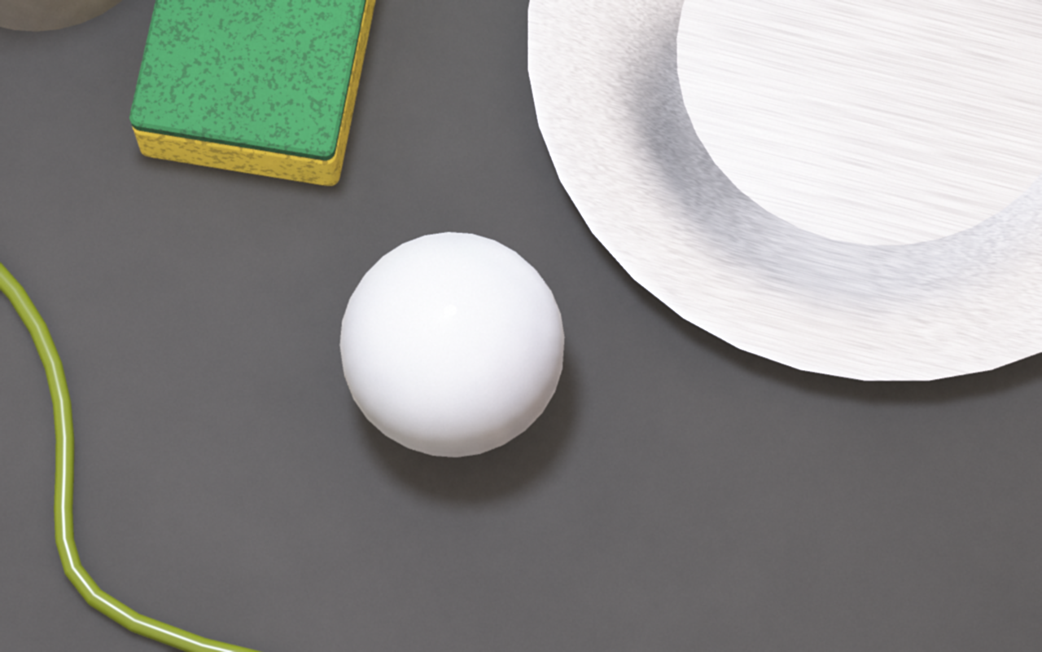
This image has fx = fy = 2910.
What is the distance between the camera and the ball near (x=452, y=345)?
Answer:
83.1 cm.
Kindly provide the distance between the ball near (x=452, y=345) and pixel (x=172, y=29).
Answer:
14.8 cm.
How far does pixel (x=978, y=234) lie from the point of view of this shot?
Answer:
90.6 cm.
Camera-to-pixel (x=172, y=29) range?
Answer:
90.0 cm.
